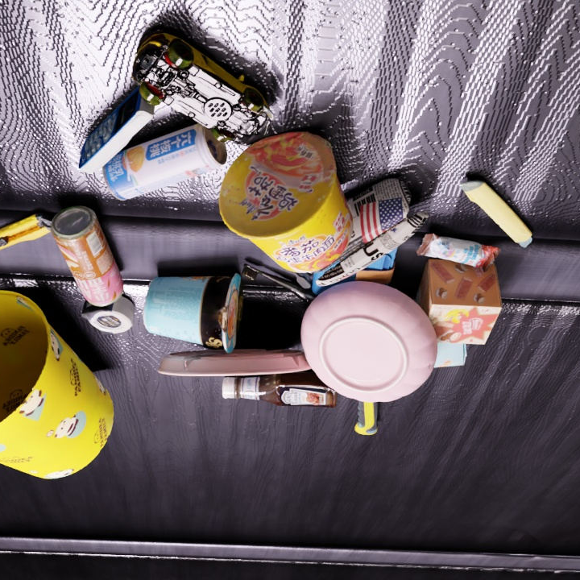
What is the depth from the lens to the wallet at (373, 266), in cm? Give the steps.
Edges: (310, 278), (396, 249)
Physical span parallel to the image plane ≈ 12.1 cm
Span in pixels = √((396 − 310)² + (278 − 249)²) = 91 px
Focal length ≈ 740 px
Depth = focal length × physical span ÷ span in pixels = 740 × 12.1 ÷ 91 = 98.4 cm
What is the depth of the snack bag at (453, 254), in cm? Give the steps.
Edges: (422, 242), (494, 259)
Physical span parallel to the image plane ≈ 9.7 cm
Span in pixels = √((494 − 422)² + (259 − 242)²) = 74 px
Depth = focal length × physical span ÷ span in pixels = 740 × 9.7 ÷ 74 = 97.0 cm
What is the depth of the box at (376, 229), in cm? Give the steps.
Edges: (312, 286), (428, 215)
Physical span parallel to the image plane ≈ 16.5 cm
Span in pixels = √((428 − 312)² + (286 − 215)²) = 136 px
Depth = focal length × physical span ÷ span in pixels = 740 × 16.5 ÷ 136 = 89.8 cm
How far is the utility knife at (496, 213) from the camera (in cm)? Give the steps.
Edges: (466, 181), (531, 242)
Physical span parallel to the image plane ≈ 11.2 cm
Span in pixels = √((531 − 466)² + (242 − 181)²) = 89 px
Depth = focal length × physical span ÷ span in pixels = 740 × 11.2 ÷ 89 = 93.1 cm
